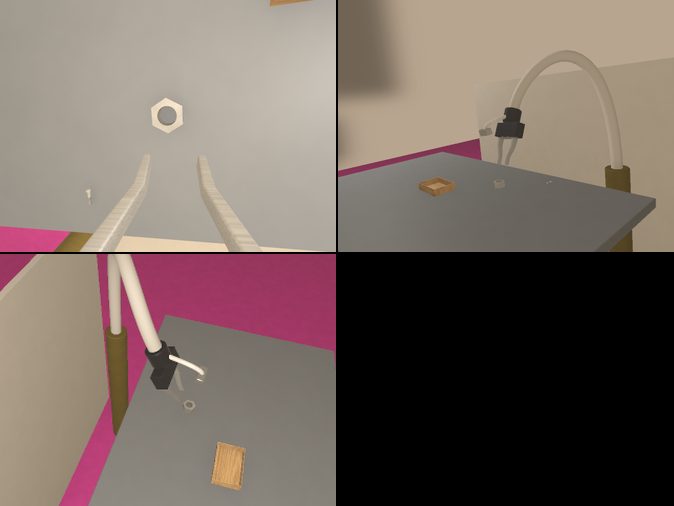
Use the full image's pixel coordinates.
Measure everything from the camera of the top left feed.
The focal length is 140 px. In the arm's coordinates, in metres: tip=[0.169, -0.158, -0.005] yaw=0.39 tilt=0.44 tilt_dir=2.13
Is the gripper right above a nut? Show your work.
Nut: pixel (158, 118)
Where the gripper would land: (178, 139)
Error right in the image ~ -0.026 m
Error up in the image ~ 0.031 m
Image right, in the arm's axes = (cos(yaw), sin(yaw)) = (cos(0.39), sin(0.39)) = (0.925, 0.380)
Image up, in the arm's axes = (-sin(yaw), cos(yaw)) = (-0.380, 0.925)
Move = error right * image right + error up * image up = -0.026 * (0.925, 0.380) + 0.031 * (-0.380, 0.925) = (-0.036, 0.019) m
New position = tip + move = (0.169, -0.158) + (-0.036, 0.019) = (0.133, -0.139) m
Length of the move = sqrt((-0.036)**2 + 0.019**2) = 0.041 m
Lined up (within 0.02 m)? 0.041 >= 0.02, so no
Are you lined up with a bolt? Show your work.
Bolt: pixel (89, 196)
Where the gripper would land: (178, 139)
Error right in the image ~ -0.141 m
Error up in the image ~ -0.098 m
Image right, in the arm's axes = (cos(yaw), sin(yaw)) = (cos(0.39), sin(0.39)) = (0.925, 0.380)
Image up, in the arm's axes = (-sin(yaw), cos(yaw)) = (-0.380, 0.925)
Move = error right * image right + error up * image up = -0.141 * (0.925, 0.380) + (-0.098) * (-0.380, 0.925) = (-0.093, -0.144) m
New position = tip + move = (0.169, -0.158) + (-0.093, -0.144) = (0.076, -0.302) m
Length of the move = sqrt((-0.093)**2 + (-0.144)**2) = 0.171 m
Lined up (within 0.02 m)? 0.171 >= 0.02, so no
